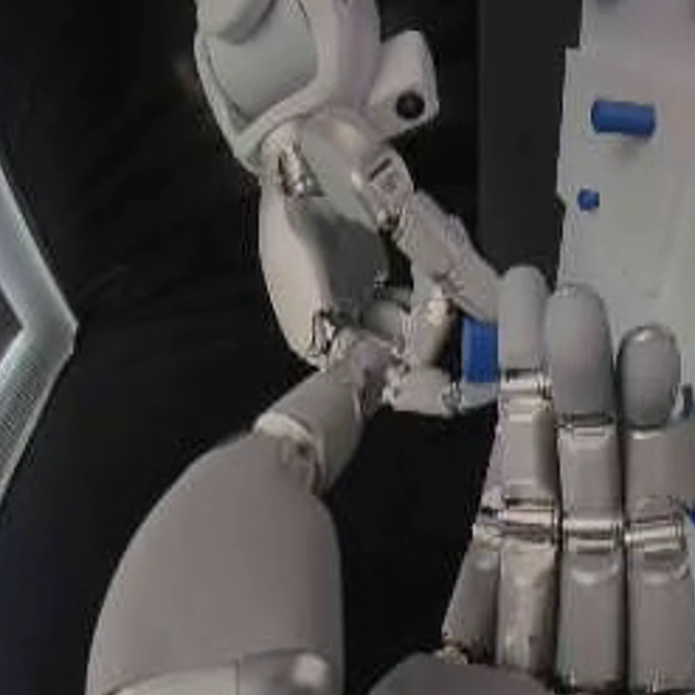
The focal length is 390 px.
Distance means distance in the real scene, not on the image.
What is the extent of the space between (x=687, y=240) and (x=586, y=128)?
119 mm

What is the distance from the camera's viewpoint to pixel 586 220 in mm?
265

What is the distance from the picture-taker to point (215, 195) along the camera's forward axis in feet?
4.70

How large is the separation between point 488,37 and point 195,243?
132.9 centimetres

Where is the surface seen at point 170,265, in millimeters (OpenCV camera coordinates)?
(-757, -295, 1587)

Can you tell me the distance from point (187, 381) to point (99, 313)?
2.882 ft

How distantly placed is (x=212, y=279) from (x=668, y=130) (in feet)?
5.20

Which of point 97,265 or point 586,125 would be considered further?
point 97,265

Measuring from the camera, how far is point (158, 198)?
1434 millimetres

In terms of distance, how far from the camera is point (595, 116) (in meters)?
0.17

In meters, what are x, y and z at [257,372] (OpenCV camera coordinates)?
(-0.256, 0.052, 1.095)

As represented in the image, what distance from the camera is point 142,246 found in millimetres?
1535

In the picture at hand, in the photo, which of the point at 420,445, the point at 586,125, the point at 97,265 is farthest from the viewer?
the point at 97,265

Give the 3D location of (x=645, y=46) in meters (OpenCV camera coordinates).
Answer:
(0.168, -0.161, 0.168)

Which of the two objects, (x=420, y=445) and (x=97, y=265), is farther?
(x=97, y=265)

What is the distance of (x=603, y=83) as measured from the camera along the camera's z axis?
0.21m

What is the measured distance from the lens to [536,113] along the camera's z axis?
0.38 metres

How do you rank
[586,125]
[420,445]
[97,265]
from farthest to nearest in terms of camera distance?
[97,265] > [420,445] > [586,125]

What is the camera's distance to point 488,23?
48.4cm

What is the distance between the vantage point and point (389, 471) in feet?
2.42

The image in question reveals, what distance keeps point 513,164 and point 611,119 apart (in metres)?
0.34

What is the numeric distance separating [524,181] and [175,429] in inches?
38.80
